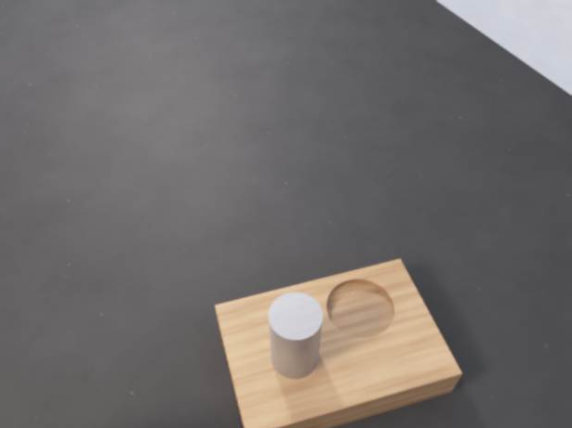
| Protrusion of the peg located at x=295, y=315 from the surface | 1.7 inches |
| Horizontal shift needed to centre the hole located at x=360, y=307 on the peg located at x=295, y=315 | 1.9 inches |
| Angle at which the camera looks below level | 49° |
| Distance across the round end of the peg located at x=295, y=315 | 1.0 inches |
